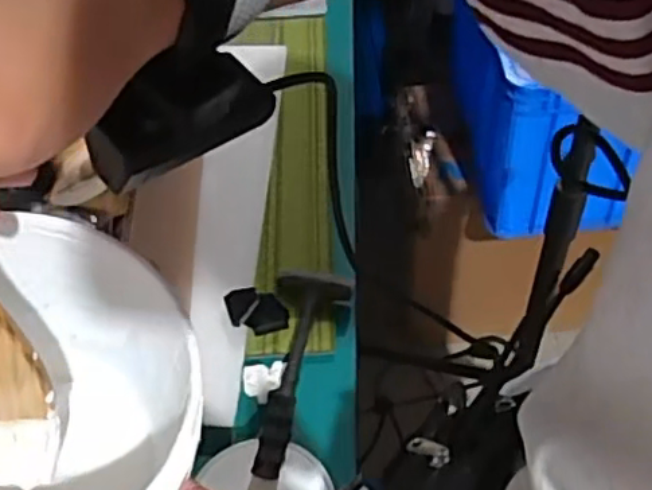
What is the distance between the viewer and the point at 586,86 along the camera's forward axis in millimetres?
359

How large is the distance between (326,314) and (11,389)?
1.672 feet

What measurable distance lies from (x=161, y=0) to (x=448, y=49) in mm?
1211

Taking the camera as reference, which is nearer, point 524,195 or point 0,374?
point 0,374

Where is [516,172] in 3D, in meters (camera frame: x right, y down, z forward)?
(0.256, -0.096, 1.080)

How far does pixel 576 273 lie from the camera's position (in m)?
0.49

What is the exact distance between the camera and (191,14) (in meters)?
0.26

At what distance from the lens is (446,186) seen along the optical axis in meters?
1.23

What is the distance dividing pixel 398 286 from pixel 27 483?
1.19 m

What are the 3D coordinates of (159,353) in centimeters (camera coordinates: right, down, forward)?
(-6.2, 4.0, 30.1)

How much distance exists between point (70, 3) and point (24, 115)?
36 mm

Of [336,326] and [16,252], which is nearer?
[16,252]

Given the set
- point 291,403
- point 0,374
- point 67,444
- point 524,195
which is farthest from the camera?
point 524,195

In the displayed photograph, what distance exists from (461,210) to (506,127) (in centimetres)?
27.1

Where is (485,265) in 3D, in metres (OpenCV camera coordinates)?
(0.261, 0.034, 1.312)

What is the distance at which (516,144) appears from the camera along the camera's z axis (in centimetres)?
105.4

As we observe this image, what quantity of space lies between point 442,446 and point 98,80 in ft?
1.02

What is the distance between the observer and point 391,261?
4.847 feet

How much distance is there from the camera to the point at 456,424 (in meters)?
0.49

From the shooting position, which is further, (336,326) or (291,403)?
(336,326)

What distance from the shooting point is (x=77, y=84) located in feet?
0.73

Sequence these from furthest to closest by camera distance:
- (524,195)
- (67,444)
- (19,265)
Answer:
(524,195) → (67,444) → (19,265)

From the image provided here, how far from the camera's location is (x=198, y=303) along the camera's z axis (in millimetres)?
778
